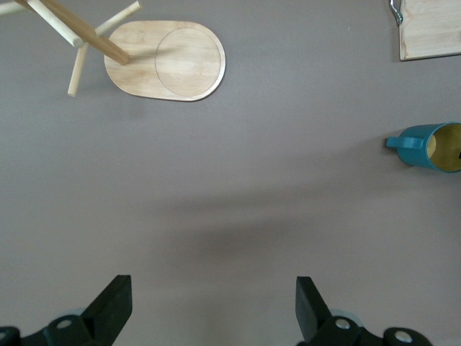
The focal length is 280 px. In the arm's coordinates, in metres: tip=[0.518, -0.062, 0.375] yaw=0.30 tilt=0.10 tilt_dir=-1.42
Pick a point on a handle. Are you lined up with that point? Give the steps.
Handle: pixel (394, 142)
Spot straight below the gripper: (230, 172)
Error right in the image ≈ 0.286 m
Error up in the image ≈ 0.054 m
Image right, in the arm's axes = (cos(yaw), sin(yaw)) = (cos(0.30), sin(0.30)) = (0.955, 0.296)
Image up, in the arm's axes = (-sin(yaw), cos(yaw)) = (-0.296, 0.955)
Move = error right * image right + error up * image up = 0.286 * (0.955, 0.296) + 0.054 * (-0.296, 0.955) = (0.257, 0.136) m
New position = tip + move = (0.518, -0.062) + (0.257, 0.136) = (0.775, 0.074) m
Distance to move = sqrt(0.257^2 + 0.136^2) = 0.291 m
Lined up (within 0.02 m)? 0.291 >= 0.02, so no
